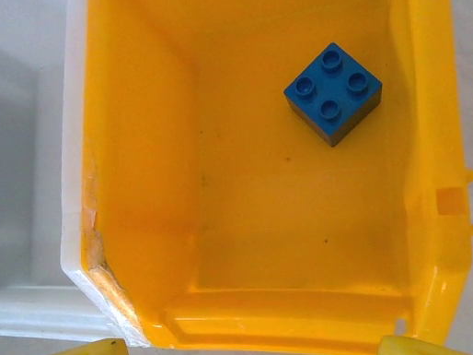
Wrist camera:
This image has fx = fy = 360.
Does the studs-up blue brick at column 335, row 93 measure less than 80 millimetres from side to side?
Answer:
Yep
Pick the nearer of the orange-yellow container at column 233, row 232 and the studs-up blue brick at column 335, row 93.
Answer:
studs-up blue brick
